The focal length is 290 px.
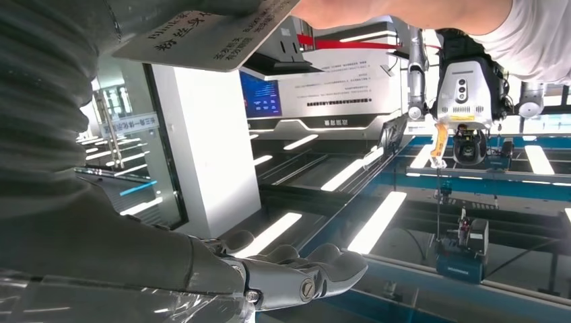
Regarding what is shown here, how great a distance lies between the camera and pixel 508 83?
1684 mm

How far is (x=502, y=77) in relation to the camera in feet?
5.42

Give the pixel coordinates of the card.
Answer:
(203, 34)

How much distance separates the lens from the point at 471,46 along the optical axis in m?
1.61
